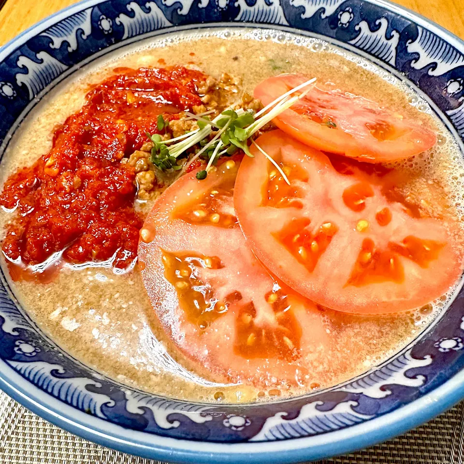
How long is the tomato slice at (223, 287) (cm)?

I make the tomato slice at (223, 287) about 7.3 cm.

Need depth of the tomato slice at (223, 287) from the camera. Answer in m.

Somewhere near 0.195 m.

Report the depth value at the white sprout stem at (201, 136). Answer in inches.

Its depth is about 9.0 in.

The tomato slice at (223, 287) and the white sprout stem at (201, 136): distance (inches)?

I get 2.5 in.

